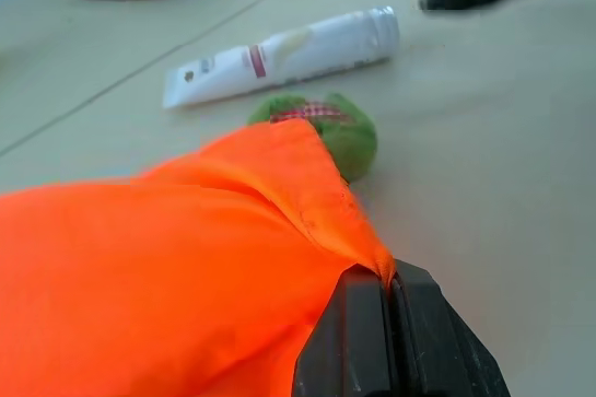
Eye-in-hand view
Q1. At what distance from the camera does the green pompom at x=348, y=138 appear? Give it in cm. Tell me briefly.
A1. The range from the camera to the green pompom at x=348, y=138 is 19.4 cm.

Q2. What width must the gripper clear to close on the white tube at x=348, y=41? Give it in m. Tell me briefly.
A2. The width of the white tube at x=348, y=41 is 0.031 m.

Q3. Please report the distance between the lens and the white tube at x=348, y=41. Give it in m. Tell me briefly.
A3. The white tube at x=348, y=41 is at a depth of 0.280 m.

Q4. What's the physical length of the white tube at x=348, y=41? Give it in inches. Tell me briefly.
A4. Tip to tip, the white tube at x=348, y=41 measures about 6.3 in.

